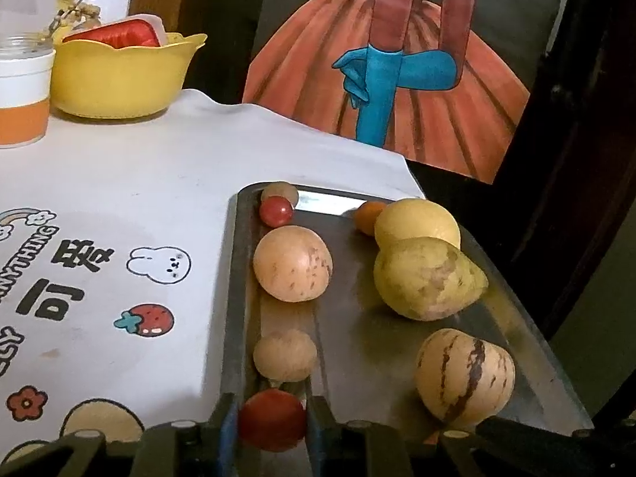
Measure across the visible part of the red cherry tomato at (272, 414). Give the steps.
Real size ≈ 2.2 cm
Endpoints: (267, 450), (277, 389)
Size in pixels = √((277 − 267)² + (450 − 389)²) = 62 px
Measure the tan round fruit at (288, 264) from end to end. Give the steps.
Real size ≈ 4.5 cm
Endpoints: (254, 268), (331, 259)
Size in pixels = √((331 − 254)² + (268 − 259)²) = 78 px
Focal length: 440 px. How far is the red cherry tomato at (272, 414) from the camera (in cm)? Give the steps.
Distance = focal length × real size / size in pixels = 440 × 2.2 / 62 = 15.6 cm
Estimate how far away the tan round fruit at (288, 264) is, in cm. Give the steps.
Distance = focal length × real size / size in pixels = 440 × 4.5 / 78 = 25.4 cm
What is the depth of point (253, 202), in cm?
33.9
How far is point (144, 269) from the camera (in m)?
0.26
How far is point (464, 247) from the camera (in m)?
0.35
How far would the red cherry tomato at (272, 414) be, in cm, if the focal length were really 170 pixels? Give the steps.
Distance = focal length × real size / size in pixels = 170 × 2.2 / 62 = 6.0 cm
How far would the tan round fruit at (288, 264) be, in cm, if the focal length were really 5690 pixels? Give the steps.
Distance = focal length × real size / size in pixels = 5690 × 4.5 / 78 = 328.3 cm
